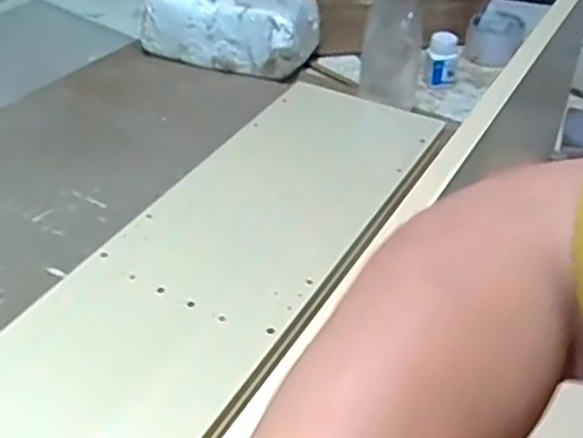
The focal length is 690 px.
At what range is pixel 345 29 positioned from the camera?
42.90 inches

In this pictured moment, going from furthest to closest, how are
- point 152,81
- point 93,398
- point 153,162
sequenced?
point 152,81 > point 153,162 > point 93,398

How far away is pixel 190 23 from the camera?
101.3 cm

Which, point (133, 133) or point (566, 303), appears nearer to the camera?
point (566, 303)

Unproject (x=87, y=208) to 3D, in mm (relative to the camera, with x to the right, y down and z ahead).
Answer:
(-230, -12, 769)

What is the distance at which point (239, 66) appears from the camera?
1014mm

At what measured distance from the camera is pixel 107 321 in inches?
22.16

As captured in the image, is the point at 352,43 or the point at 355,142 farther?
the point at 352,43

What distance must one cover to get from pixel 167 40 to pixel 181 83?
0.12 m

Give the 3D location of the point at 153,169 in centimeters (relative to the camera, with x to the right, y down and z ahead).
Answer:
(-17.2, -6.3, 85.6)

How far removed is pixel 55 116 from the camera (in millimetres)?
910

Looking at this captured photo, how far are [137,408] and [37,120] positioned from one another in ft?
1.68

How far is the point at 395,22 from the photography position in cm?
84.0

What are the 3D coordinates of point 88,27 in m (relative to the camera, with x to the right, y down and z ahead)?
(-0.333, -0.313, 1.118)

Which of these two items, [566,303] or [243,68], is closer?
[566,303]

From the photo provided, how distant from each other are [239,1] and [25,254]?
499mm

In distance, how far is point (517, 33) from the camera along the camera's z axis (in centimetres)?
98.2

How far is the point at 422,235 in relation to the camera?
0.24m

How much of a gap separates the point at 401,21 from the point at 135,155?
0.37 metres

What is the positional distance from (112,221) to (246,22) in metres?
0.38

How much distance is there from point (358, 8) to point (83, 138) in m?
0.44

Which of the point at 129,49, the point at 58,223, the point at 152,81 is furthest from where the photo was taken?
the point at 129,49

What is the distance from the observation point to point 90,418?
519 mm
